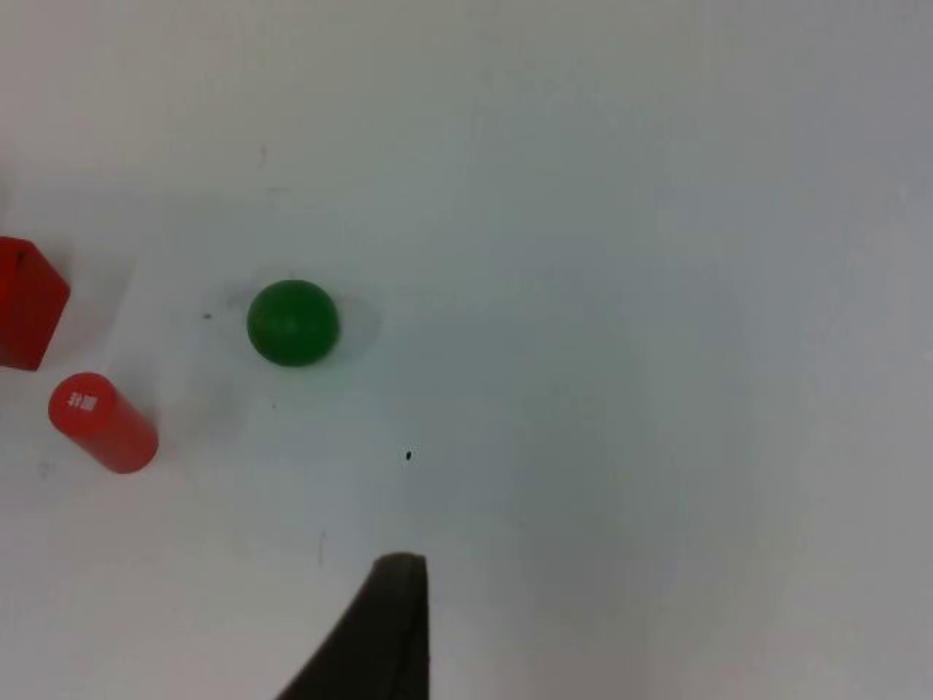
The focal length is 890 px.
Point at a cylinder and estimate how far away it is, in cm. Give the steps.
Position in the image: (102, 423)
Edge pixels: (82, 447), (127, 400)
Apparent size = √((127 − 82)² + (447 − 400)²) = 65 px
Actual size ≈ 2.7 cm
Depth = focal length × actual size ÷ apparent size = 890 × 2.7 ÷ 65 = 37.0 cm
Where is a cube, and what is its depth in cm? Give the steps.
Position in the image: (26, 302)
Edge pixels: (34, 245), (34, 371)
Apparent size = 371 − 245 = 126 px
Actual size ≈ 6.5 cm
Depth = focal length × actual size ÷ apparent size = 890 × 6.5 ÷ 126 = 45.9 cm
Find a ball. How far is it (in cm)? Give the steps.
Position in the image: (293, 323)
Edge pixels: (247, 323), (340, 323)
Apparent size = 340 − 247 = 93 px
Actual size ≈ 4.5 cm
Depth = focal length × actual size ÷ apparent size = 890 × 4.5 ÷ 93 = 43.1 cm
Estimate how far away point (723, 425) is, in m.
0.449
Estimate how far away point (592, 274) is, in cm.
48.5
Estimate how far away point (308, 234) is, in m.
0.496
